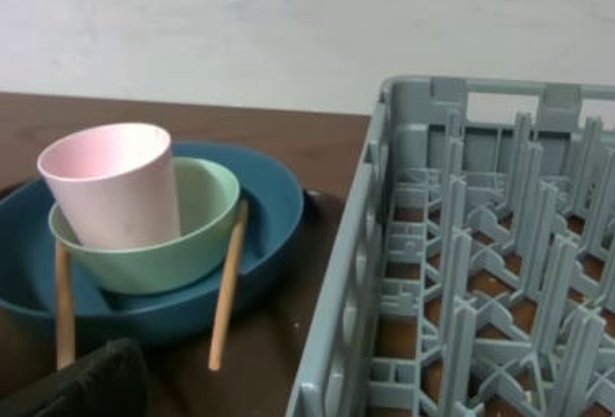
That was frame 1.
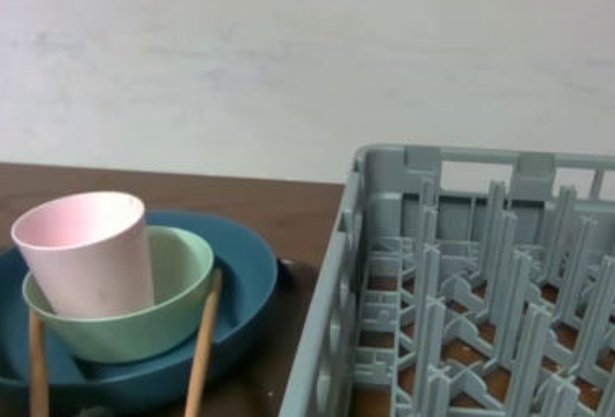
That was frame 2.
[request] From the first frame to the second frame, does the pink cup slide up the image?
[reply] No
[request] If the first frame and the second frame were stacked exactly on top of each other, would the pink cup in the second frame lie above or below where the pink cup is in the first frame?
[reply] Below
